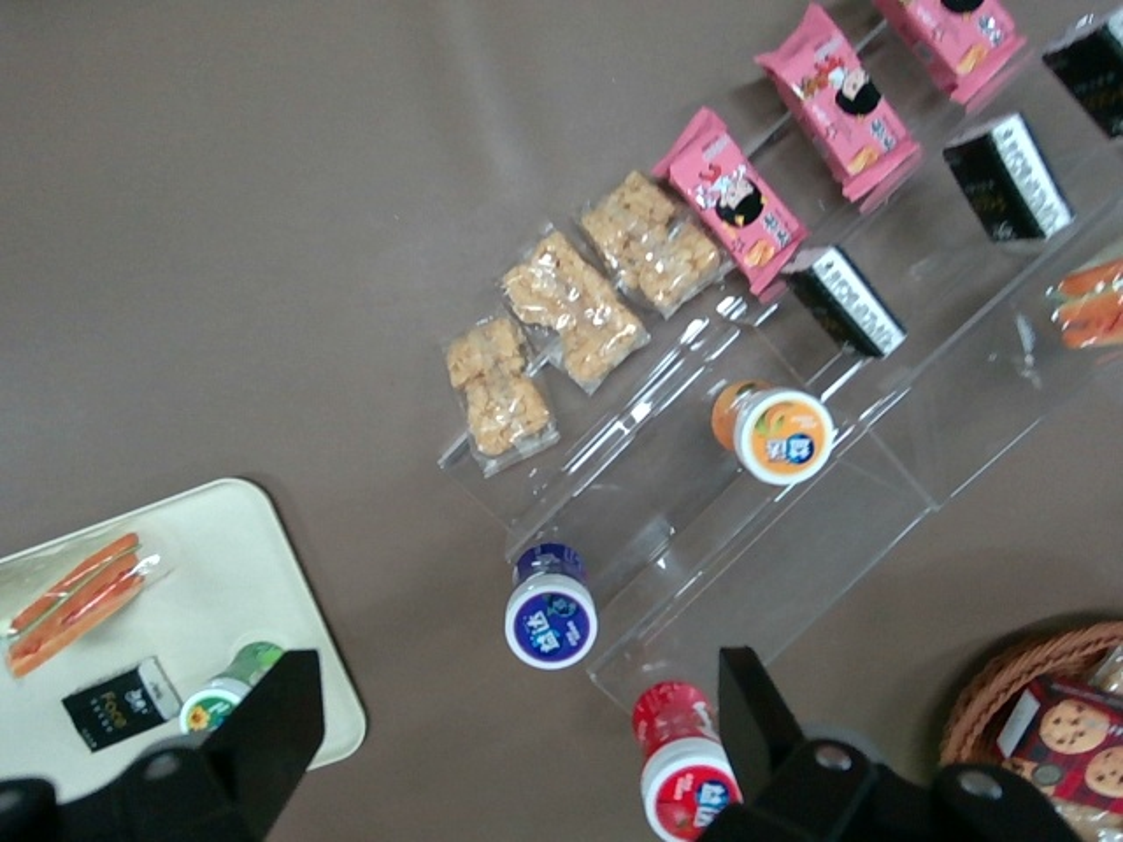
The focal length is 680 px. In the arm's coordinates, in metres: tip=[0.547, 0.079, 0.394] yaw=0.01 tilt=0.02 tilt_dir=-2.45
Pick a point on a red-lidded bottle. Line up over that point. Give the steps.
Red-lidded bottle: pixel (688, 770)
Spot straight below the gripper: (565, 419)
Error right in the picture ≈ 0.065 m
Error up in the picture ≈ -0.157 m
Picture right, in the arm's axes = (cos(yaw), sin(yaw)) = (cos(0.01), sin(0.01)) = (1.000, 0.010)
Picture up, in the arm's axes = (-sin(yaw), cos(yaw)) = (-0.010, 1.000)
Move = error right × picture right + error up × picture up = 0.065 × (1.000, 0.010) + (-0.157) × (-0.010, 1.000) = (0.067, -0.156) m
Goal = tip + move = (0.547, 0.079) + (0.067, -0.156) = (0.614, -0.077) m
Length of the move = √(0.067² + (-0.156)²) = 0.170 m
Lined up before the move (within 0.02 m)? 0.170 ≥ 0.02, so no
